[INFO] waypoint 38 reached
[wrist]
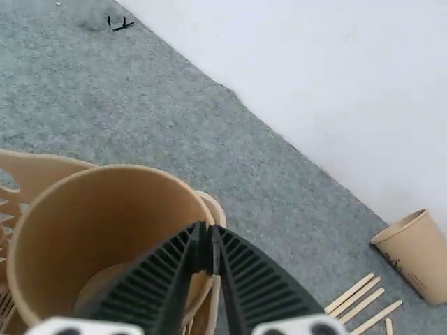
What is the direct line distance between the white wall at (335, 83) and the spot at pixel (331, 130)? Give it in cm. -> I get 6.6 centimeters.
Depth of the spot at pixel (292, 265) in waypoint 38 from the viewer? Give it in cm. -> It's 33.1 centimeters away.
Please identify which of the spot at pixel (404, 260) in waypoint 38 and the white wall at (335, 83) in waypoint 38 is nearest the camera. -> It's the spot at pixel (404, 260) in waypoint 38.
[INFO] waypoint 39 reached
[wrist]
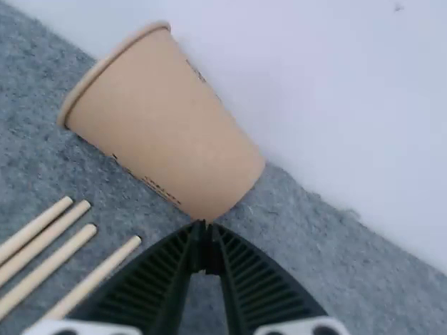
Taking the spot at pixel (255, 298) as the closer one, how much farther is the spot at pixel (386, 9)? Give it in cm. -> The gap is 9.1 centimeters.
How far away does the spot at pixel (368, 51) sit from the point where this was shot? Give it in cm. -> 19.7 centimeters or so.
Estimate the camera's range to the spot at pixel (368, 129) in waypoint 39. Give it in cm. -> It's roughly 23.4 centimeters from the lens.
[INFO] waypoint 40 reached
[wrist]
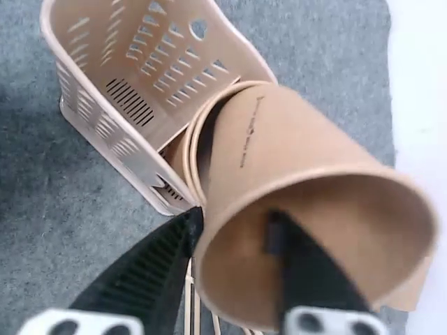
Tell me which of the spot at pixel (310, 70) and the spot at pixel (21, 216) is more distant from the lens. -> The spot at pixel (310, 70) is the farther one.
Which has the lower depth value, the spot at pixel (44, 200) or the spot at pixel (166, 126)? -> The spot at pixel (44, 200) is closer to the camera.
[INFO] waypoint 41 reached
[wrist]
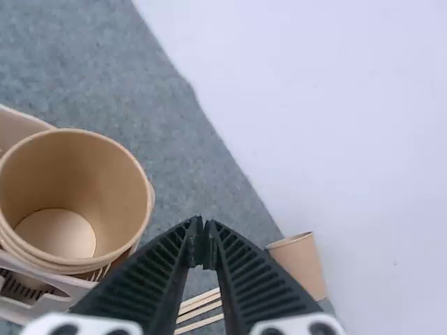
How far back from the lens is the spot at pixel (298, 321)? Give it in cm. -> Roughly 7.4 centimeters.
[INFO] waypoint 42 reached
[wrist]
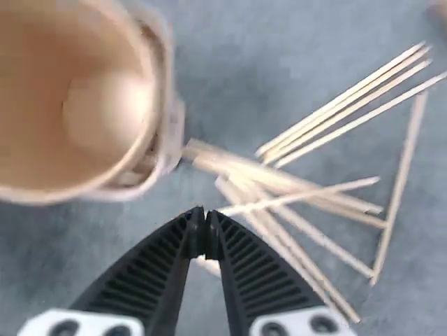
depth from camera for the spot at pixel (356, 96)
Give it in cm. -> Somewhere near 29.3 centimeters.
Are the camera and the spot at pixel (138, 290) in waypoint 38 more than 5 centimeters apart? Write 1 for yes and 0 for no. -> 1
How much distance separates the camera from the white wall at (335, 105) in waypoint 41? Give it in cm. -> It's about 43.1 centimeters away.
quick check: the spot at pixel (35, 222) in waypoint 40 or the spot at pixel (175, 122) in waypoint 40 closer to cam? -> That's the spot at pixel (35, 222) in waypoint 40.
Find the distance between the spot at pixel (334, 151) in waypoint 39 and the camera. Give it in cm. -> It's about 25.2 centimeters away.
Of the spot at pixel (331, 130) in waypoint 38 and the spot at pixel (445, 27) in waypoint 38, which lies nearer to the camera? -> The spot at pixel (445, 27) in waypoint 38 is the nearer one.
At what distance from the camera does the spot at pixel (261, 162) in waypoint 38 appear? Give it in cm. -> Approximately 41.1 centimeters.
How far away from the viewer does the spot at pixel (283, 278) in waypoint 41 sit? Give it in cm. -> 9.2 centimeters, roughly.
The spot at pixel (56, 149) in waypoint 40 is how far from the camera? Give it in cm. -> Maybe 27.0 centimeters.
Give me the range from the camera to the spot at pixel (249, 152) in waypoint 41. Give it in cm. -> 53.1 centimeters.
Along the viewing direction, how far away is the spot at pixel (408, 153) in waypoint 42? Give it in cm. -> Estimated at 29.9 centimeters.
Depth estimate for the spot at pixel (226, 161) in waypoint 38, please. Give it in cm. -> 39.5 centimeters or so.
